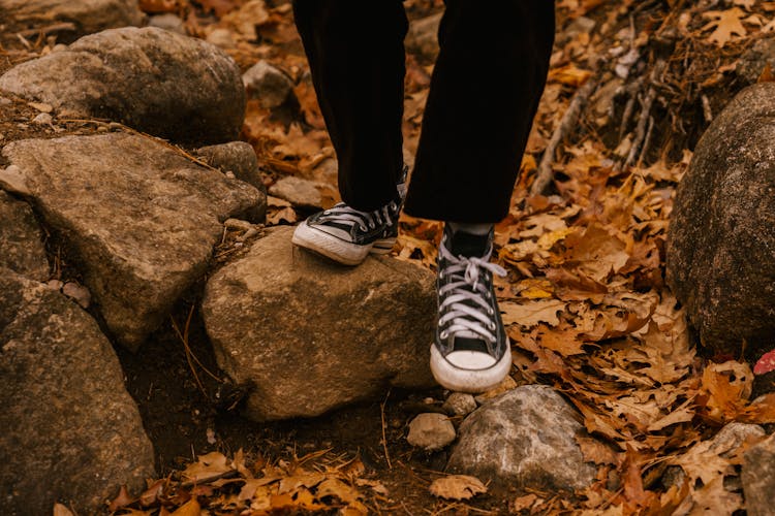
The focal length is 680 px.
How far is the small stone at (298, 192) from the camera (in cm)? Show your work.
Edge pixels: (268, 188), (322, 204)
True span ≈ 27.4 cm
Span in pixels = sqrt((322 - 268)^2 + (204 - 188)^2) = 56 px
Distance = focal length * true span / span in pixels = 680 * 27.4 / 56 = 332.7 cm
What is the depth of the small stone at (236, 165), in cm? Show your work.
Edge pixels: (196, 150), (264, 185)
True span ≈ 33.8 cm
Span in pixels = sqrt((264 - 196)^2 + (185 - 150)^2) = 76 px
Distance = focal length * true span / span in pixels = 680 * 33.8 / 76 = 302.4 cm
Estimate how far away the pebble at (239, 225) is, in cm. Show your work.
Edge pixels: (224, 221), (253, 227)
True span ≈ 10.8 cm
Span in pixels = sqrt((253 - 224)^2 + (227 - 221)^2) = 30 px
Distance = focal length * true span / span in pixels = 680 * 10.8 / 30 = 244.8 cm
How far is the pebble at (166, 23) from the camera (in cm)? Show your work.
Edge pixels: (148, 19), (186, 29)
True span ≈ 29.3 cm
Span in pixels = sqrt((186 - 148)^2 + (29 - 19)^2) = 39 px
Distance = focal length * true span / span in pixels = 680 * 29.3 / 39 = 510.9 cm
